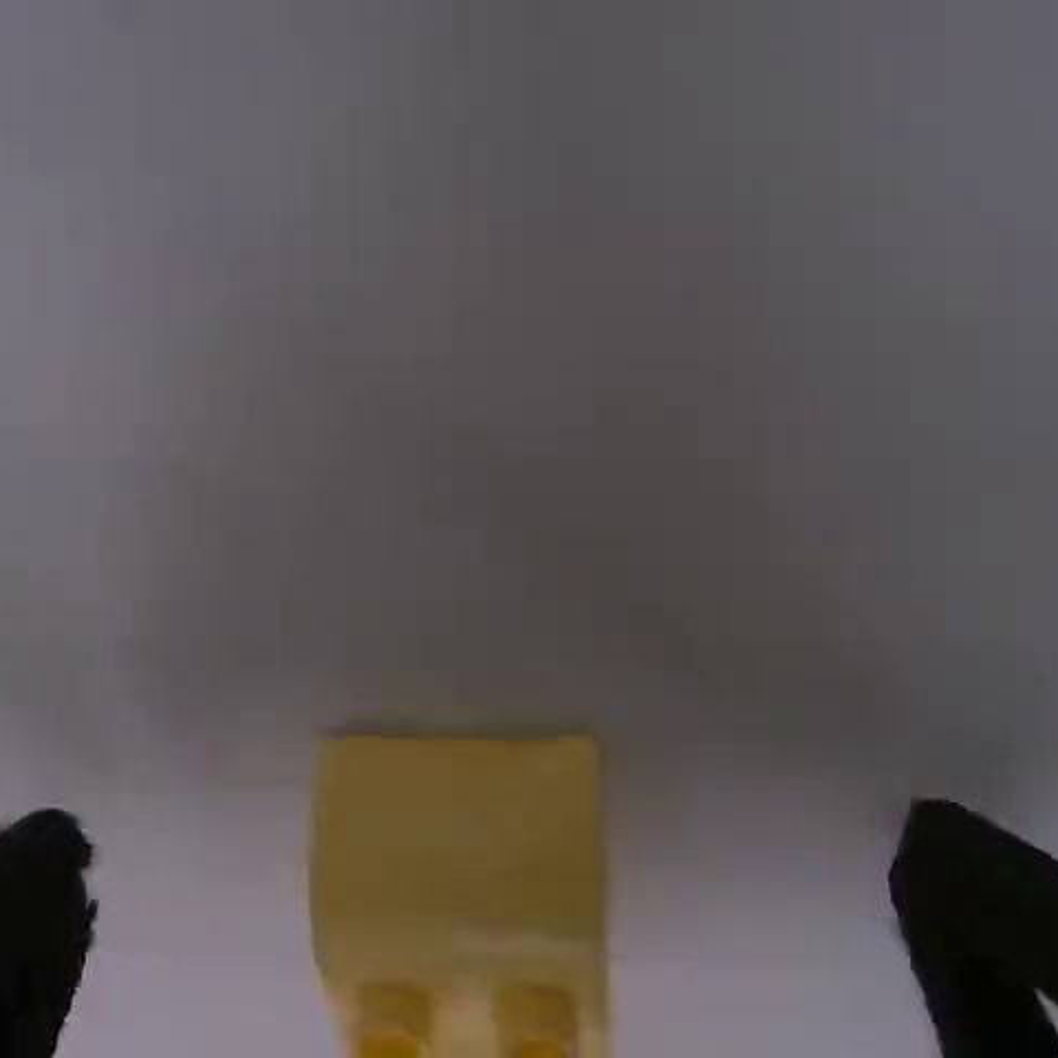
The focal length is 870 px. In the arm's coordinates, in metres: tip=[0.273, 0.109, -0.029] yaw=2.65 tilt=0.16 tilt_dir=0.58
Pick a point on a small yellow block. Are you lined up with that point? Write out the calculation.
Small yellow block: pixel (459, 849)
Spot straight below the gripper: (496, 856)
Offset right in the picture ≈ -0.003 m
Offset up in the picture ≈ 0.002 m
Picture right, in the arm's axes = (cos(yaw), sin(yaw)) = (cos(2.65), sin(2.65)) = (-0.882, 0.472)
Picture up, in the arm's axes = (-sin(yaw), cos(yaw)) = (-0.472, -0.882)
Move = offset right × picture right + offset up × picture up = -0.003 × (-0.882, 0.472) + 0.002 × (-0.472, -0.882) = (0.002, -0.003) m
Goal = tip + move = (0.273, 0.109) + (0.002, -0.003) = (0.275, 0.106) m
Distance to move = √(0.002² + (-0.003)²) = 0.004 m
Lined up (within 0.02 m)? 0.004 < 0.02, so yes
